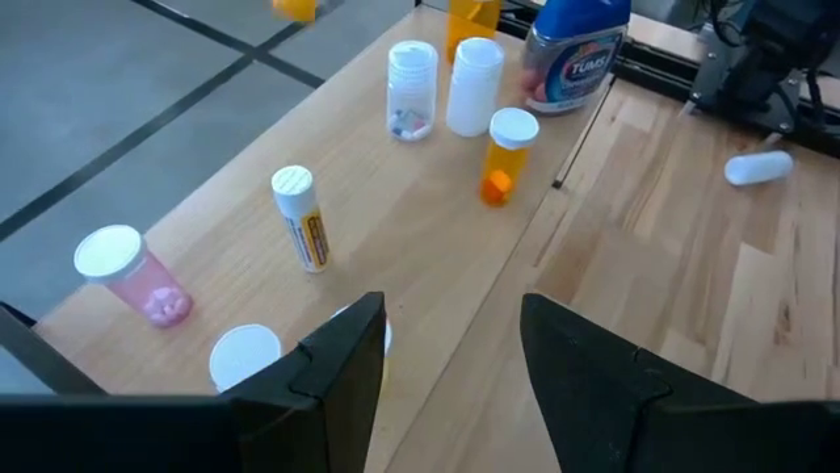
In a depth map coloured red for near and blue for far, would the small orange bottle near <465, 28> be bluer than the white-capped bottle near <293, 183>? yes
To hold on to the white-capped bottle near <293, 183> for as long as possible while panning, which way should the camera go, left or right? left
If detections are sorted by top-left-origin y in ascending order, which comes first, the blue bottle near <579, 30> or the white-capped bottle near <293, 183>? the blue bottle
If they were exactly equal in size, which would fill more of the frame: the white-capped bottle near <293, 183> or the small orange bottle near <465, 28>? the white-capped bottle
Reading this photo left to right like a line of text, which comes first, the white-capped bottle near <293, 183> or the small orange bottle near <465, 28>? the white-capped bottle
